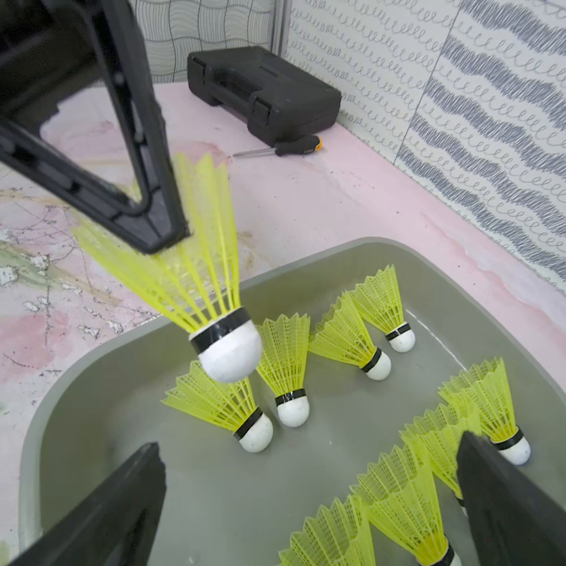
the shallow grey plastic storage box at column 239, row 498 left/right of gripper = Left.
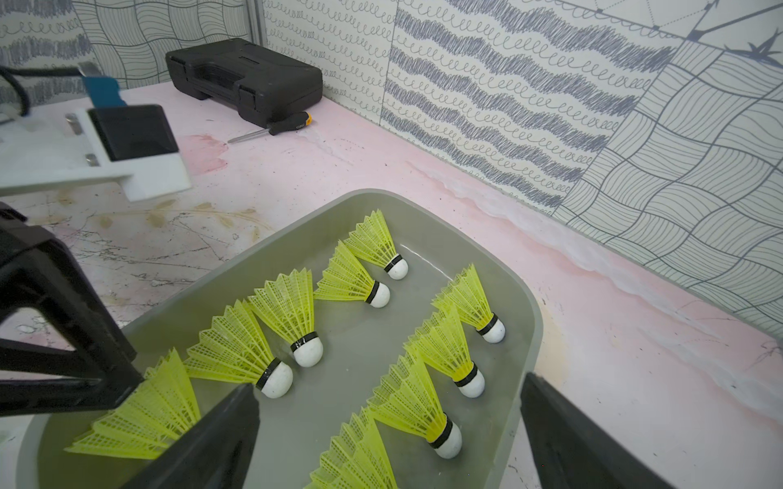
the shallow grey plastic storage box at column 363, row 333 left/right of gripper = Left.
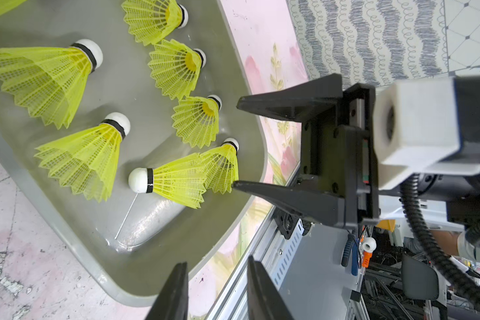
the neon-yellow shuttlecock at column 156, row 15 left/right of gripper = Left.
